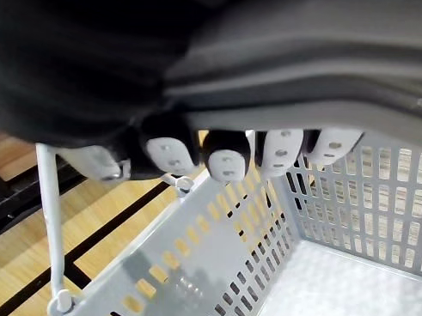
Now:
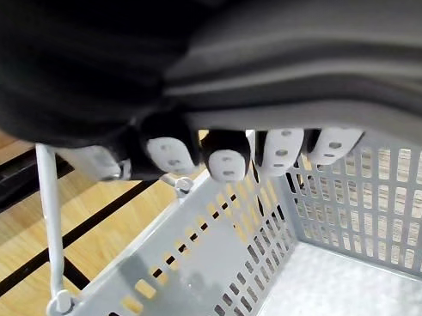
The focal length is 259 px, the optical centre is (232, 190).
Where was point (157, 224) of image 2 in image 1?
moved
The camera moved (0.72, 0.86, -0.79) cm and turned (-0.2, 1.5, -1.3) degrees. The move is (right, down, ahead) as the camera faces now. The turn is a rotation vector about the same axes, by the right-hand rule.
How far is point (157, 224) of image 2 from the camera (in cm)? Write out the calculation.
Match in image 1: it moved, so can't triangulate
Depth by eye ≈ 18.5 cm
